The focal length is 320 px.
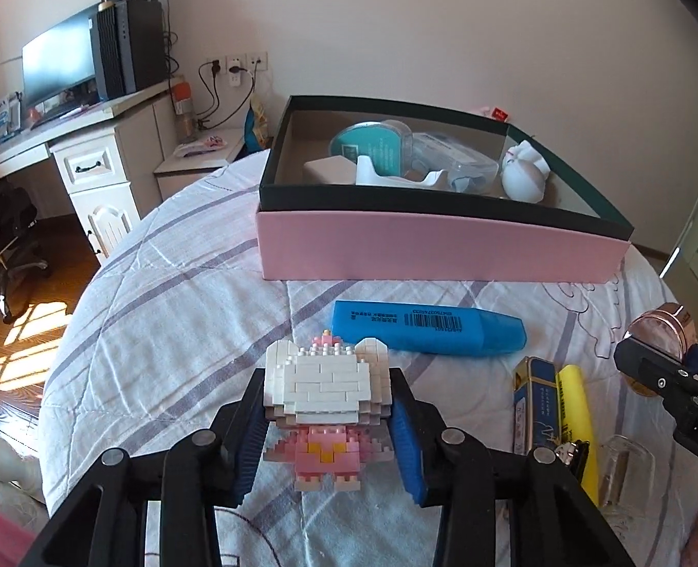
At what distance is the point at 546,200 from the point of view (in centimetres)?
29.0

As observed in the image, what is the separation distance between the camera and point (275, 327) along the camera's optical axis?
6.01 inches

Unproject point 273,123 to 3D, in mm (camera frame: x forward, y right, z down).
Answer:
(1215, -312, -694)

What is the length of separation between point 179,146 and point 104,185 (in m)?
0.376

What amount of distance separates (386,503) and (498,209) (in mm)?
155

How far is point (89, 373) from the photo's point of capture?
4.53 inches

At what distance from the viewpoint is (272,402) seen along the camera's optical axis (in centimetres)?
9.4

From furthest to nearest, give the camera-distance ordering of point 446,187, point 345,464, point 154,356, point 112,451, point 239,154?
1. point 239,154
2. point 446,187
3. point 154,356
4. point 345,464
5. point 112,451

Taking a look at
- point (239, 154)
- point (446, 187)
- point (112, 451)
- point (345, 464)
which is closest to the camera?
point (112, 451)

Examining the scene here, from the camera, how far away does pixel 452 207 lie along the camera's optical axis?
158 millimetres

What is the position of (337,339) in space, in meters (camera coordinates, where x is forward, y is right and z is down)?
(0.119, -0.004, 0.021)

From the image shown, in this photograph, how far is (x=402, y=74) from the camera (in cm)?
110.7

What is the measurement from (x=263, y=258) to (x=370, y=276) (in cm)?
6.2

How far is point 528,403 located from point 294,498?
0.108 metres

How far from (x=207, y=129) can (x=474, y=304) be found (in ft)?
4.510

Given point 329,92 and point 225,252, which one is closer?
point 225,252

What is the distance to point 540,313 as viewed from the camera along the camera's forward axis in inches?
7.05

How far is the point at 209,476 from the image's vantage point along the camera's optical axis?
0.061 m

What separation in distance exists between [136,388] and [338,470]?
3.96 inches

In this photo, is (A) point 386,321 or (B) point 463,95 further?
(B) point 463,95

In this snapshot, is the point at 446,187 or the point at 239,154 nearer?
the point at 446,187

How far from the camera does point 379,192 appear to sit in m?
0.150

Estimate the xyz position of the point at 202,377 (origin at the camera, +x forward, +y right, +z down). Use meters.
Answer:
(0.126, -0.065, 0.042)
